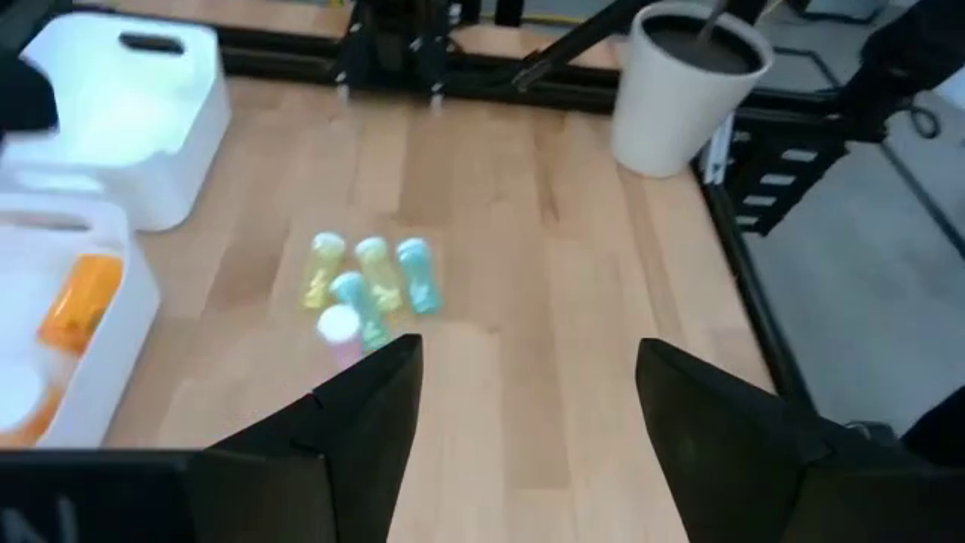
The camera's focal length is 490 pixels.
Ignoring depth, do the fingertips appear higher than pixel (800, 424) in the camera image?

Yes.

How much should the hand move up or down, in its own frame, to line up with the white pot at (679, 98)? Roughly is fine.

Go 2 in up.

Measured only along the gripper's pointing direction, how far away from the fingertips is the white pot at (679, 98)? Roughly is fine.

Around 16 in forward.

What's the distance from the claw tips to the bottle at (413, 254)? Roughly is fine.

It's 12 in.

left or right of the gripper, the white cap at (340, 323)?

left

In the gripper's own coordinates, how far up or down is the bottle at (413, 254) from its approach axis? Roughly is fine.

Move 3 in down.

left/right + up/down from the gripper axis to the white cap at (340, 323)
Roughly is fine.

You'd move 4 in left and 3 in down.

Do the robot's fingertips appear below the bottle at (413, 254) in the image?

Yes.

